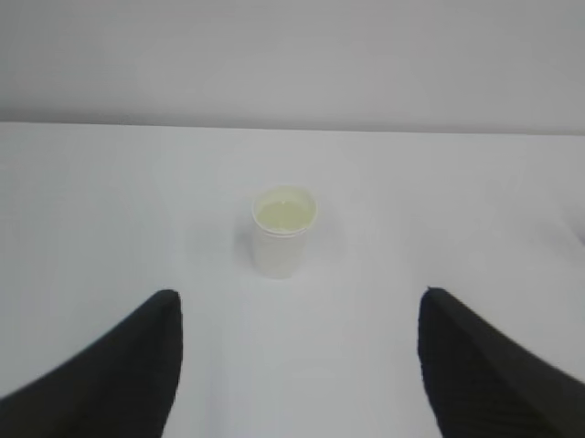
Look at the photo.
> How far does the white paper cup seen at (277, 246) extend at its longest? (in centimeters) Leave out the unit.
10.0
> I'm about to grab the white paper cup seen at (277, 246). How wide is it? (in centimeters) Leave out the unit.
5.4
